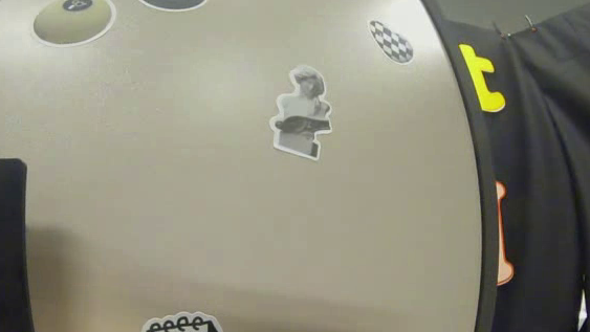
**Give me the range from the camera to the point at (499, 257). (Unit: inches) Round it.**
10 in

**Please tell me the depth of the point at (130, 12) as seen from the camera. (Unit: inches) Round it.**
6 in

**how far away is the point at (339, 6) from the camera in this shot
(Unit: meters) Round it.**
0.23 m

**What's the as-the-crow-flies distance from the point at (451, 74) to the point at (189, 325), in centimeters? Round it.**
31 cm

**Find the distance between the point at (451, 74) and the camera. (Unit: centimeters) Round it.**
29 cm

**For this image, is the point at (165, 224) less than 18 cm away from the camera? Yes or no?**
yes

